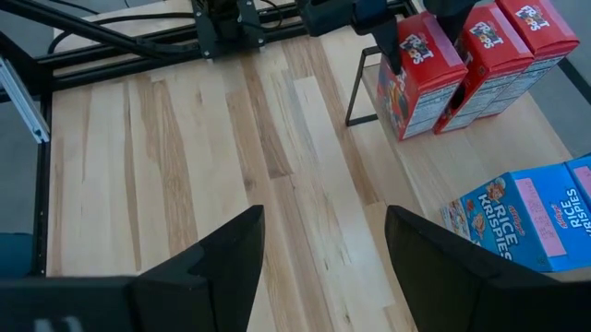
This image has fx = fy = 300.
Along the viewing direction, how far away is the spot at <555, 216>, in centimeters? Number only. 20.3
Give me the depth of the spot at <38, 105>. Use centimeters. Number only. 55.9
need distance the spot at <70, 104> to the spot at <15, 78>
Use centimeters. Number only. 8.5
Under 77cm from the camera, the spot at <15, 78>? yes
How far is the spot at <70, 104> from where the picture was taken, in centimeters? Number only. 56.5
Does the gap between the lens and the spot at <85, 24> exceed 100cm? no
